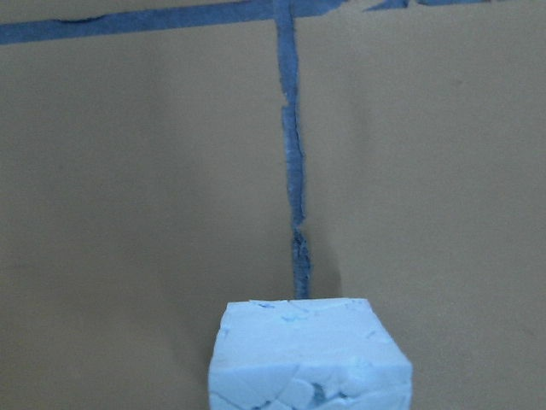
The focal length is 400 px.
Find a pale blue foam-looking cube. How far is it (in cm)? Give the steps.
Position in the image: (310, 354)
Edge pixels: (213, 354), (403, 354)
Apparent span = 403 - 213 = 190 px
True span ≈ 6.0 cm
Distance from the camera = focal length · true span / apparent span = 400 · 6.0 / 190 = 12.6 cm
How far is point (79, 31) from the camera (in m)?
0.191
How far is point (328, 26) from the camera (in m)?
0.188
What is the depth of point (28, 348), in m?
0.196
